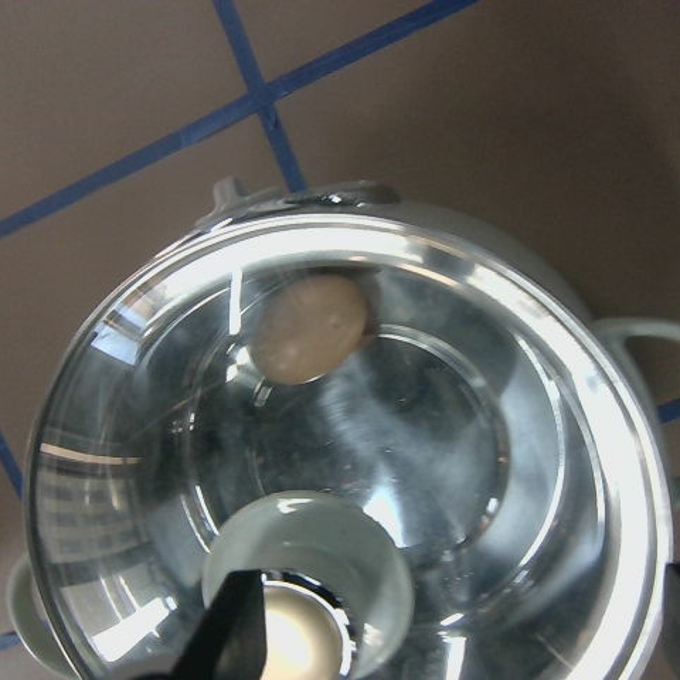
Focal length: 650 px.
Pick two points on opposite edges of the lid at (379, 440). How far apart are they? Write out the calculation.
Real size ≈ 25.5 cm
Opposite edges: (34, 439), (654, 441)
Size in the image = √((654 - 34)² + (441 - 439)²) = 620 px
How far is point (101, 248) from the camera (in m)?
0.40
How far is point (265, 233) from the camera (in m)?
0.25
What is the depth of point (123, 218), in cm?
39.0
